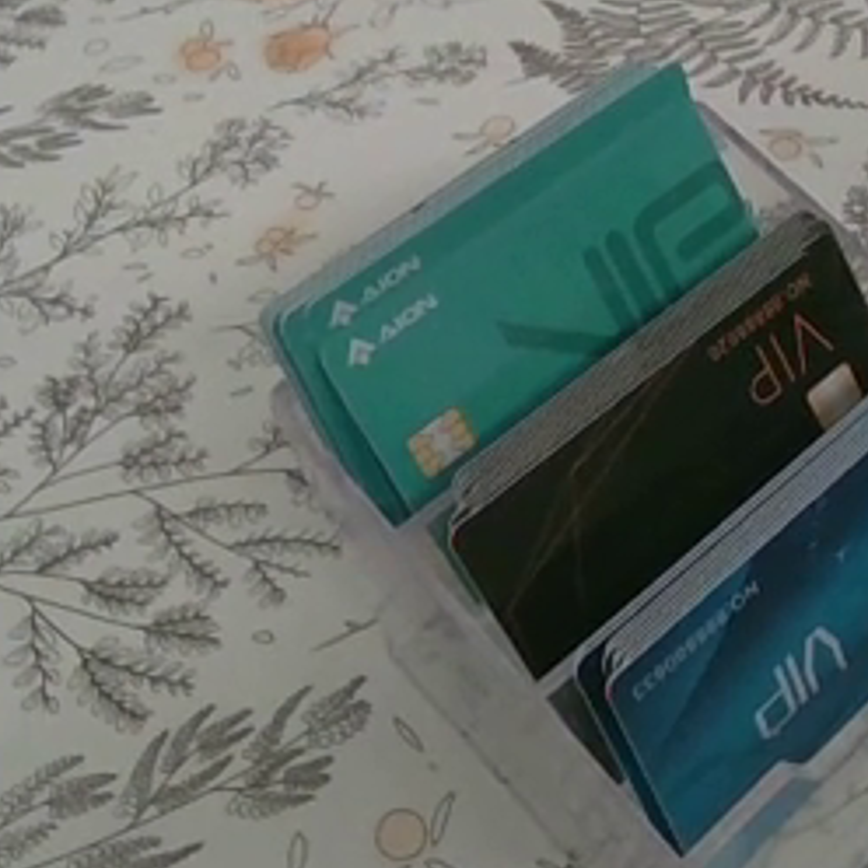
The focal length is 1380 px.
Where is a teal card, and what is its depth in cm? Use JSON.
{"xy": [495, 295], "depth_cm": 24.0}
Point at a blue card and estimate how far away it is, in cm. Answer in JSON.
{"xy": [810, 593], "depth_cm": 22.9}
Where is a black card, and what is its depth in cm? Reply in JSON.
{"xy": [670, 453], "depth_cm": 23.5}
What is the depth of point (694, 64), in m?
0.37
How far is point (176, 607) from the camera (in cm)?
27.9
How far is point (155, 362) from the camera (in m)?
0.32
